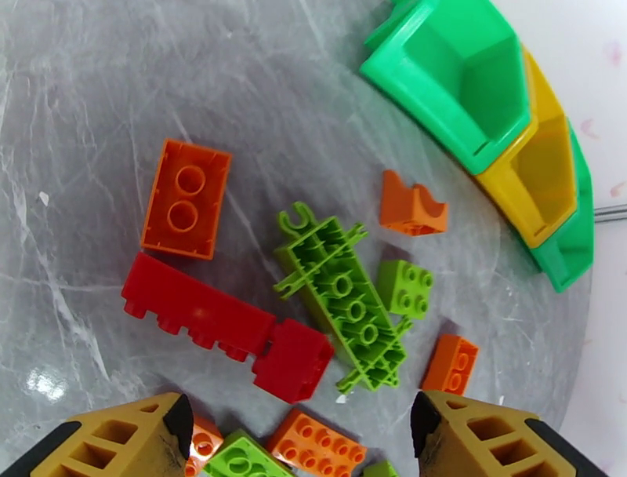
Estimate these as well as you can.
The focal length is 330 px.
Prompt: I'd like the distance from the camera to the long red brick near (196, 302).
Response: 0.122 metres

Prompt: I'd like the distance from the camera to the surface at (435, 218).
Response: 0.189 metres

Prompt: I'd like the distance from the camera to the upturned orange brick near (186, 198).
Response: 0.135 metres

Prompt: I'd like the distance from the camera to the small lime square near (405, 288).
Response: 0.190 metres

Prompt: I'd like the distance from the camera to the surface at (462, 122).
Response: 0.197 metres

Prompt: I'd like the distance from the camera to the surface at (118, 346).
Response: 0.132 metres

